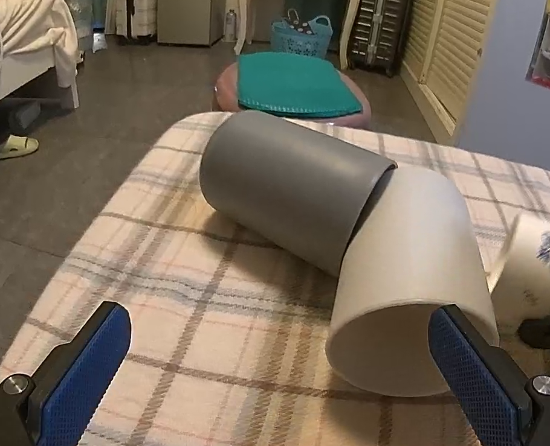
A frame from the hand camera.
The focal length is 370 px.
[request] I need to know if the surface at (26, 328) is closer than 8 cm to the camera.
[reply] No
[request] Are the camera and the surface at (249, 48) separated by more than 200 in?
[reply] No
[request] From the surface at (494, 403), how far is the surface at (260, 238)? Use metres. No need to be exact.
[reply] 0.18 m
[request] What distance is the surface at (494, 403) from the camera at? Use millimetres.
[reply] About 67 mm from the camera.
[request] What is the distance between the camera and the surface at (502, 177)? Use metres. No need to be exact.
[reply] It's 0.32 m away.
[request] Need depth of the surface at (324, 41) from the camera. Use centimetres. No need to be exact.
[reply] The depth is 178 cm.
